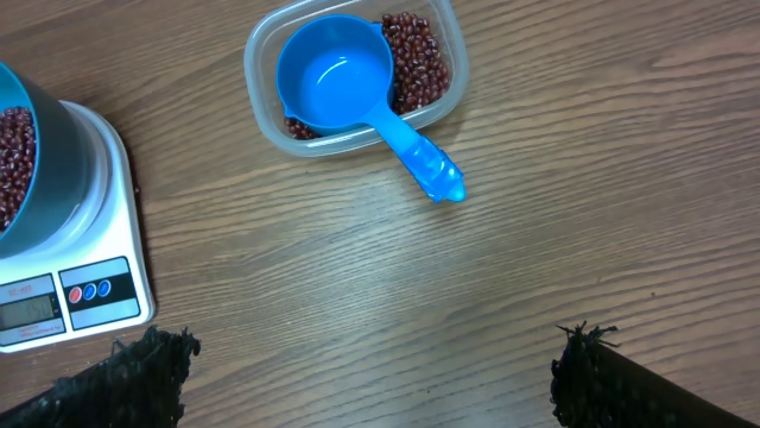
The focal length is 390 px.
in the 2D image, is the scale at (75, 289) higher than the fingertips yes
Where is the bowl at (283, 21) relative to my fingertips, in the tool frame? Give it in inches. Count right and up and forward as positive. [-2.9, 3.2, 9.9]
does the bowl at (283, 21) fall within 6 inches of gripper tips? no
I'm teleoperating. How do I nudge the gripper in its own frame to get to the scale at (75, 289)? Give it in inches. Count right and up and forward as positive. [-10.7, -5.3, 8.2]
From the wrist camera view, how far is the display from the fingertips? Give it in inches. 16.3
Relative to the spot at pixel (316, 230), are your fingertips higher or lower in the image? lower
